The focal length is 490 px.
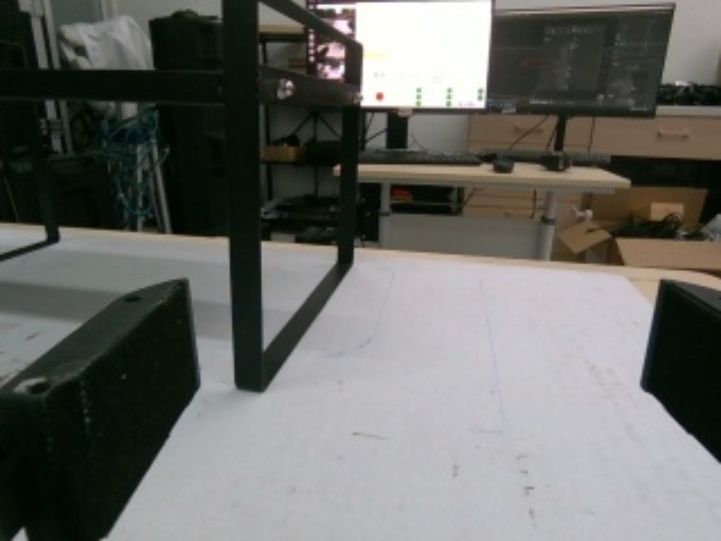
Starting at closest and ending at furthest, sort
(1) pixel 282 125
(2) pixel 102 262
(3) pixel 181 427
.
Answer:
(3) pixel 181 427 → (2) pixel 102 262 → (1) pixel 282 125

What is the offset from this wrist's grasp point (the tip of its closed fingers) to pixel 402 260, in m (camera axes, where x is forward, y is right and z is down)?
(0.334, 0.026, -0.018)

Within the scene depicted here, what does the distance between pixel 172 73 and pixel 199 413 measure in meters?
0.149

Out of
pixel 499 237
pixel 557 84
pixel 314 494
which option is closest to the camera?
pixel 314 494

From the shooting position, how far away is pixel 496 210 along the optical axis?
2.217 meters

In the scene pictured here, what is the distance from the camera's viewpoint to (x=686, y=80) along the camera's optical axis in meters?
2.496

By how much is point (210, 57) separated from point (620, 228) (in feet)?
6.583

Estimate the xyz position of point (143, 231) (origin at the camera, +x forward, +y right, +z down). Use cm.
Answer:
(235.9, -103.9, -18.9)

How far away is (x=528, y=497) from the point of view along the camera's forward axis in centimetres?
17.9

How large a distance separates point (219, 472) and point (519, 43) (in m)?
1.642

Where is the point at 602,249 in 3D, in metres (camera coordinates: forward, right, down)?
(1.988, 1.002, -0.089)

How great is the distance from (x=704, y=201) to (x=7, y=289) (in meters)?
2.519

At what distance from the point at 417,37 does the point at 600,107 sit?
0.604 metres

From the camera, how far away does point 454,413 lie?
0.745 ft

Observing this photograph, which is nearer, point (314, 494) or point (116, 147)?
point (314, 494)

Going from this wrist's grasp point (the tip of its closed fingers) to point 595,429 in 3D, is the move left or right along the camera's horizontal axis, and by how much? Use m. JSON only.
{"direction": "right", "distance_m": 0.095}

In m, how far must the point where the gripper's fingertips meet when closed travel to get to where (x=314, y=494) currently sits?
0.104

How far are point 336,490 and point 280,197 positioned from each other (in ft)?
11.073

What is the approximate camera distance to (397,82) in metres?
1.587

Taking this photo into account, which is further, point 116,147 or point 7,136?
point 116,147

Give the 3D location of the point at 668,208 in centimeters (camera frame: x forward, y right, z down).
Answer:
(206.7, 133.1, -26.8)

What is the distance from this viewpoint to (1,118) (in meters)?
1.650

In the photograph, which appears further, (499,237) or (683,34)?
(683,34)

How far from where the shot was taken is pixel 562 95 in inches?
59.19

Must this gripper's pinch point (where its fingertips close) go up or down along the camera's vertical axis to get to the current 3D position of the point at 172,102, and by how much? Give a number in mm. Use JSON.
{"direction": "up", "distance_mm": 79}

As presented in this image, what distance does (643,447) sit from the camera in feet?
0.676

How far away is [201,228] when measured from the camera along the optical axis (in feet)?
8.100
